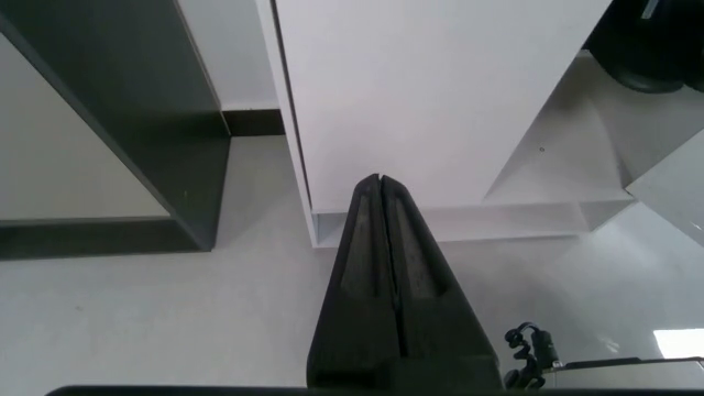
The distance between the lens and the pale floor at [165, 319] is 527 millimeters.
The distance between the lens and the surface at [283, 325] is 525 millimeters.
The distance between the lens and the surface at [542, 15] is 248 millimeters.
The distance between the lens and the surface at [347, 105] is 314 millimeters.
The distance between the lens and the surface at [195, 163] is 521 millimeters.
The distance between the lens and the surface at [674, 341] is 527 millimeters.
